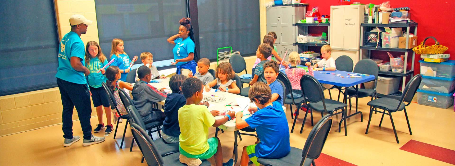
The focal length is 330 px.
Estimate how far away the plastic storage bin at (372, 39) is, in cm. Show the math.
Endpoints: (363, 39), (382, 39)
Physical size ~ 33.6 cm
Size in pixels = 382 - 363 = 19 px
Distance from the camera = focal length * physical size / size in pixels = 330 * 33.6 / 19 = 583.6 cm
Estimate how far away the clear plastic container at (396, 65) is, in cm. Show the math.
Endpoints: (397, 57), (397, 72)
Physical size ~ 25.0 cm
Size in pixels = 72 - 57 = 15 px
Distance from the camera = focal length * physical size / size in pixels = 330 * 25.0 / 15 = 550.0 cm
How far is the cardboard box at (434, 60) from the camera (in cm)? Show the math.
Endpoints: (423, 59), (448, 59)
Physical size ~ 38.5 cm
Size in pixels = 448 - 423 = 25 px
Distance from the camera = focal length * physical size / size in pixels = 330 * 38.5 / 25 = 508.2 cm
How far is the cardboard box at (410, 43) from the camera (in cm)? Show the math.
Endpoints: (398, 41), (417, 41)
Physical size ~ 30.8 cm
Size in pixels = 417 - 398 = 19 px
Distance from the camera = focal length * physical size / size in pixels = 330 * 30.8 / 19 = 534.9 cm
